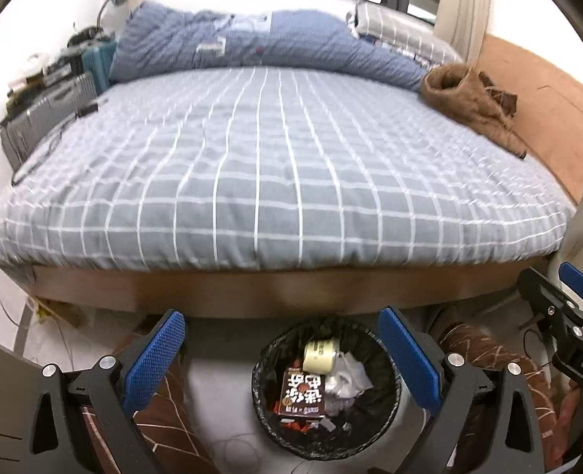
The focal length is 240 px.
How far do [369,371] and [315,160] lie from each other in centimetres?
43.6

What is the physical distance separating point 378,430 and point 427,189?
1.349ft

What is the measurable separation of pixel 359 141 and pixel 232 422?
718mm

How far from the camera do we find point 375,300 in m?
0.415

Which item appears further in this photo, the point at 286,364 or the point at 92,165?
the point at 286,364

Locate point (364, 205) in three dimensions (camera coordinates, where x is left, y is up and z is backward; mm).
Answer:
(-87, 39, -281)

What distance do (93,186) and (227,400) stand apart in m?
0.593

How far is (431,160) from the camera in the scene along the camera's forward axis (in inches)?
15.13

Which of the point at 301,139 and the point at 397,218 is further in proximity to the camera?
the point at 301,139

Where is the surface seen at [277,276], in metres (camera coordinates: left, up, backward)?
(0.018, -0.053, -0.326)

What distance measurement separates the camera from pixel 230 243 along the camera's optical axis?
261 mm

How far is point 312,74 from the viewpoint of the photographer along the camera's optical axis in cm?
80.7

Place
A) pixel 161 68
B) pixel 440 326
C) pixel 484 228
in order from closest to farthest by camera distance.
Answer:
1. pixel 484 228
2. pixel 440 326
3. pixel 161 68

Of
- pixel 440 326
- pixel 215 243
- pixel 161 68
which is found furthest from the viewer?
pixel 161 68

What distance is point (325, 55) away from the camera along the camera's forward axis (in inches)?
31.72

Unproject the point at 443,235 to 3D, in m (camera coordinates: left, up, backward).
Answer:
(-0.211, 0.003, -0.288)

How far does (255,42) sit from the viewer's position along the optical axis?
74.5cm

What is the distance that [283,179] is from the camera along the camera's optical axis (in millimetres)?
288

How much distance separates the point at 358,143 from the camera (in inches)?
15.23

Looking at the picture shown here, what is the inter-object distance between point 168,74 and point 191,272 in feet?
3.203

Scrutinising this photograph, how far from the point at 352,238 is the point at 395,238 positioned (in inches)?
2.30

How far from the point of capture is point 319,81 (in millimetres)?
730

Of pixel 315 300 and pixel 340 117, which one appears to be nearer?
pixel 315 300
